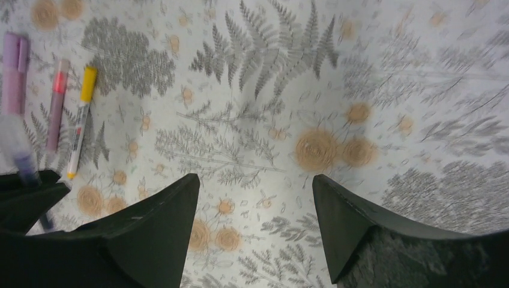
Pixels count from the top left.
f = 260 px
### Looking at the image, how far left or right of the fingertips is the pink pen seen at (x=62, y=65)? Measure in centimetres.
Roughly 23.8 cm left for the pink pen seen at (x=62, y=65).

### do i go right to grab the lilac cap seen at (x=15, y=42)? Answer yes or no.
no

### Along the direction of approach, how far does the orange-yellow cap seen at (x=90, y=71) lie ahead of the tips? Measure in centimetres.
17.9 cm.

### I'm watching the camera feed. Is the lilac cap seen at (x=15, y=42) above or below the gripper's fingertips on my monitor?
The lilac cap seen at (x=15, y=42) appears above the gripper's fingertips in the camera image.

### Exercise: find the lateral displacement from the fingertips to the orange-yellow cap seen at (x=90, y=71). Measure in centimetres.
For the orange-yellow cap seen at (x=90, y=71): 19.4 cm left.

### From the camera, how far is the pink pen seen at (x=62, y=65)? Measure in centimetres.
It's about 31.5 cm away.

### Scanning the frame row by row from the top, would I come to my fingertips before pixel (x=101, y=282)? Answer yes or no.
Yes.

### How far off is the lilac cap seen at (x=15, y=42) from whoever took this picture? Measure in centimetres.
I'd estimate 31.0 cm.

